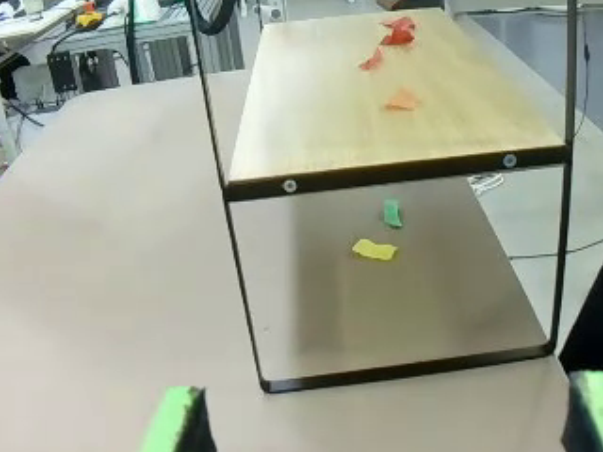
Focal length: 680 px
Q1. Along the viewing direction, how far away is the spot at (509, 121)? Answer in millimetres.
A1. 412 millimetres

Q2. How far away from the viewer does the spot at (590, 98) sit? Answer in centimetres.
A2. 285.2 centimetres

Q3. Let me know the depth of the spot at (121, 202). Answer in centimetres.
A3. 75.9 centimetres

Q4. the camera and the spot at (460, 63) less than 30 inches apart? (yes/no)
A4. yes

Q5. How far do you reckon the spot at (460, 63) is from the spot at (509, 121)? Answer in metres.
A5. 0.139 metres

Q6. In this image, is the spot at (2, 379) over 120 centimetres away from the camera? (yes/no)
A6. no

